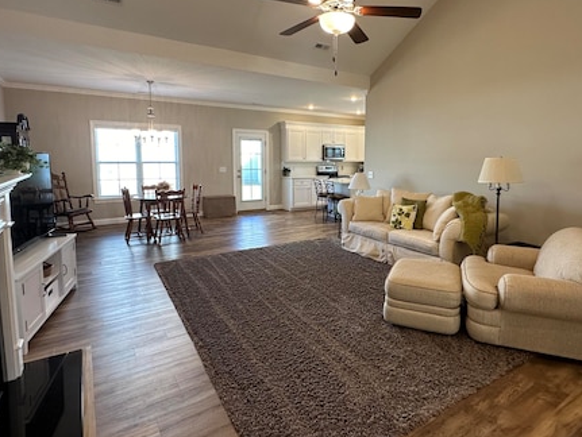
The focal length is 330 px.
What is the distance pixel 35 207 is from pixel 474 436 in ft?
13.1

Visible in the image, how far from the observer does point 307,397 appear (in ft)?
6.83

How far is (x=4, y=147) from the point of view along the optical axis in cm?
259

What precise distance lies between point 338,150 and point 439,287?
6.94 meters

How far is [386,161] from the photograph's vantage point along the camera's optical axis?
19.0 feet

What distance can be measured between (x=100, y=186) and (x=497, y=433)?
25.1ft

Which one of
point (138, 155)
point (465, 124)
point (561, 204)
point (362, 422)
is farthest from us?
point (138, 155)

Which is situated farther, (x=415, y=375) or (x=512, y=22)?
(x=512, y=22)

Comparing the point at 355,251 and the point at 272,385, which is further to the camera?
the point at 355,251

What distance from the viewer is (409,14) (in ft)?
8.47

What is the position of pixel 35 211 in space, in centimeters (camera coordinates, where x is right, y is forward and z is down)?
(-239, 351, -10)

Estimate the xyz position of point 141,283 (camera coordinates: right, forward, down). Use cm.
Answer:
(-163, 404, 70)

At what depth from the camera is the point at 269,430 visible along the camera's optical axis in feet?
6.14

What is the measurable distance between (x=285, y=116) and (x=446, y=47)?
191 inches

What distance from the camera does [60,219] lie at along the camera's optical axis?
7.17 metres

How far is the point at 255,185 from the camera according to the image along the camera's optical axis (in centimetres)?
881

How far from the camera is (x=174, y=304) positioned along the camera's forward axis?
3465mm

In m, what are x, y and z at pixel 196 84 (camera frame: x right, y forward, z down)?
(-1.66, 6.11, -2.48)

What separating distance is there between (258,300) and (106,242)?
3.77 metres

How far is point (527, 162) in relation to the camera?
3.69m

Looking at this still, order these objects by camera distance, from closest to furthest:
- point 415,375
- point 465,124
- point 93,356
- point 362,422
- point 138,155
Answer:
point 362,422, point 415,375, point 93,356, point 465,124, point 138,155

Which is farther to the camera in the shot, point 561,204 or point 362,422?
point 561,204

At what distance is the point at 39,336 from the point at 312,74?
4765 millimetres
